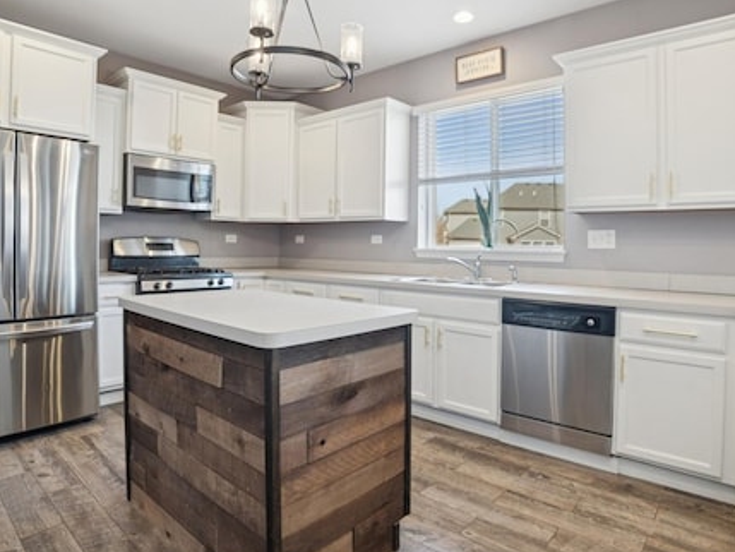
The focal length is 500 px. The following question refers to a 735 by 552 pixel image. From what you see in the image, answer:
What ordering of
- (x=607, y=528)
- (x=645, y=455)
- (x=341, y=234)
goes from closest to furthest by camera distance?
(x=607, y=528) < (x=645, y=455) < (x=341, y=234)

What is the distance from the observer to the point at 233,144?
15.2ft

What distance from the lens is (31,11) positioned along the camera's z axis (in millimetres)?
3464

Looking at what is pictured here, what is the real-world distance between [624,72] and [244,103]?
321 cm

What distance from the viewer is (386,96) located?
4308mm

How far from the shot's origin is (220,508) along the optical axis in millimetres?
1690

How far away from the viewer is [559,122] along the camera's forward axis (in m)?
3.36

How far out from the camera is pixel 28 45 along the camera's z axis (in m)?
3.12

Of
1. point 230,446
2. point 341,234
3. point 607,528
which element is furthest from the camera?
point 341,234

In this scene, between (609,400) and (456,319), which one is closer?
(609,400)

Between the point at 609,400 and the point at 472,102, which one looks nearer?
the point at 609,400

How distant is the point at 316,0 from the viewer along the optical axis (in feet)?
10.5

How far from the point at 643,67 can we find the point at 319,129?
262 centimetres

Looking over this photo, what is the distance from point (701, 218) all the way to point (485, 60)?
187cm

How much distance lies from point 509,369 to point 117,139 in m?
3.33

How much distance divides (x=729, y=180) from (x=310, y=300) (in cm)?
212

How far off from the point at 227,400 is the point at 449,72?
324cm

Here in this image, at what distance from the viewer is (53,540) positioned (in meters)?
1.99

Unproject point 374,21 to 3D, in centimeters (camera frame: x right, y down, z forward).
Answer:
(5, -177, 347)

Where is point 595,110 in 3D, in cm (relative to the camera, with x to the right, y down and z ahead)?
(131, -95, 282)

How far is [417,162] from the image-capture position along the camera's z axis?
4.13m

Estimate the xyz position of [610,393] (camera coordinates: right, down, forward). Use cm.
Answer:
(127, 61, 254)

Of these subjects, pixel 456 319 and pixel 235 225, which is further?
pixel 235 225
